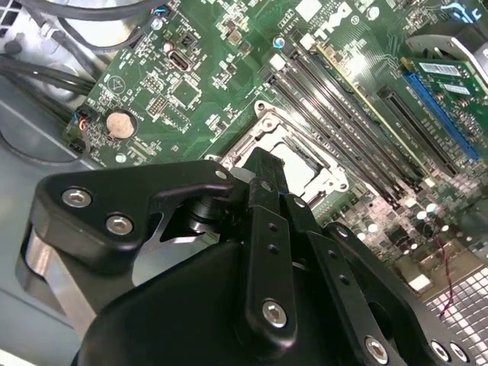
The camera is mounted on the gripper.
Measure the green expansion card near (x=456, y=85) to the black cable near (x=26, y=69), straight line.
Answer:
around 278 mm
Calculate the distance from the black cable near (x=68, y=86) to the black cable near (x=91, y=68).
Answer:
around 22 mm
